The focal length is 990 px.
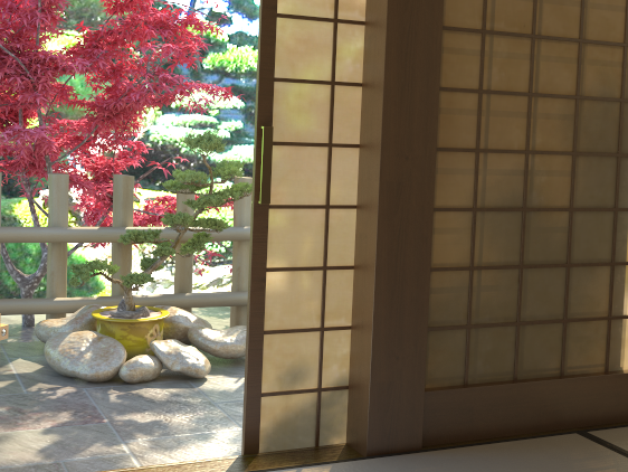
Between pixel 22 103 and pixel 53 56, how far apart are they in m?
0.47

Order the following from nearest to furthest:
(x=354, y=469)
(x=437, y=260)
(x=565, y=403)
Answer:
1. (x=354, y=469)
2. (x=437, y=260)
3. (x=565, y=403)

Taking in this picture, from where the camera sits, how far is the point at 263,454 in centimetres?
400

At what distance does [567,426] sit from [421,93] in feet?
5.49

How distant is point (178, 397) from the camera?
16.7 ft

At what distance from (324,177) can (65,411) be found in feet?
5.93

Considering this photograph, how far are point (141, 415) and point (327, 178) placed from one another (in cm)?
159

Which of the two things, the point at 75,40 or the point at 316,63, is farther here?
the point at 75,40

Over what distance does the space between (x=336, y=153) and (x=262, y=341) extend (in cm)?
81

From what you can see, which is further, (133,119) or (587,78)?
(133,119)

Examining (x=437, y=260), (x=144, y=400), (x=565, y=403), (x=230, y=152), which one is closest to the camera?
(x=437, y=260)

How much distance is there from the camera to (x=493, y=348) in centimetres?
430

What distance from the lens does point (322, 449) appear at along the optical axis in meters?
4.09

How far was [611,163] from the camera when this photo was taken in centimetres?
444

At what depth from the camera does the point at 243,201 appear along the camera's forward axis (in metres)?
6.61

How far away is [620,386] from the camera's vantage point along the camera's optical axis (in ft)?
14.9

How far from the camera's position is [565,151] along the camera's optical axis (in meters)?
4.33

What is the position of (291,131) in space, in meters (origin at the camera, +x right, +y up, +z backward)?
(-0.09, 0.41, -3.91)

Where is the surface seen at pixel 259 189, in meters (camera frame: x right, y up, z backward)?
(-0.21, 0.18, -3.88)

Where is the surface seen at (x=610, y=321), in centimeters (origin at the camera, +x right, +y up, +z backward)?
(136, -39, -454)

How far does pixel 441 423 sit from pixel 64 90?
394 centimetres

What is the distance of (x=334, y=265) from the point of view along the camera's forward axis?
4063 mm
